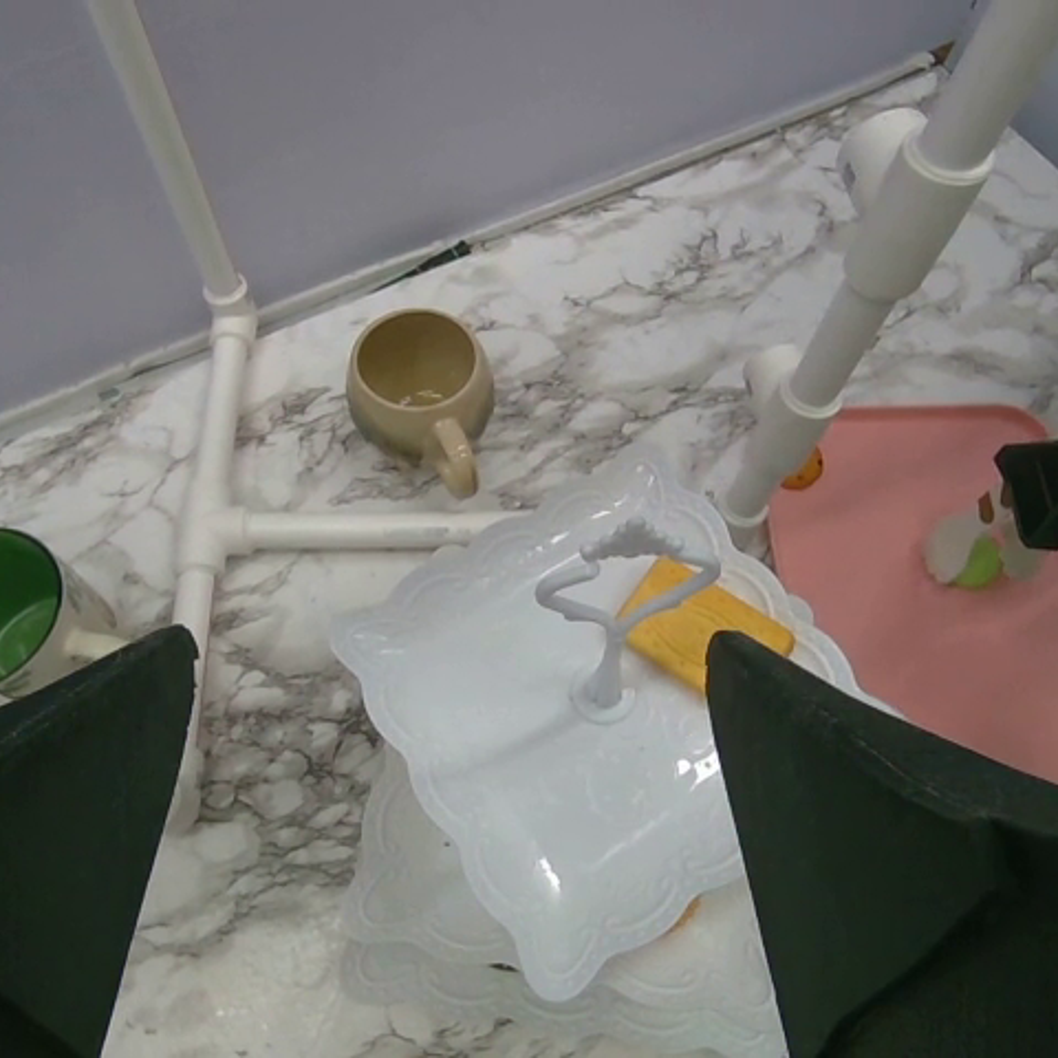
[request] Depth check: is the top plate at pixel 591,827 closer to or farther from the camera than the pink tray at pixel 1017,671 is? Pick closer or farther.
(A) farther (B) closer
[reply] B
[request] The direction from the pink tray at pixel 1017,671 to the tan mug at pixel 419,373 in the image: down or up?
(A) up (B) down
[reply] A
[request] right or left: where does the tan mug at pixel 419,373 have to go to get to the top plate at pixel 591,827?
(A) left (B) right
[reply] B
[request] Does the tan mug at pixel 419,373 measure under 21 centimetres across?
(A) No (B) Yes
[reply] B
[request] In this wrist-camera image, is the top plate at pixel 591,827 farther from the camera than the tan mug at pixel 419,373 or closer to it?
(A) closer (B) farther
[reply] A
[request] Getting the pink tray at pixel 1017,671 to the tan mug at pixel 419,373 means moving it which way on screen, right or left?
(A) right (B) left
[reply] B
[request] The top plate at pixel 591,827 stays where it is. Does the tan mug at pixel 419,373 need to move up or down in the image to get there?
(A) down (B) up
[reply] A
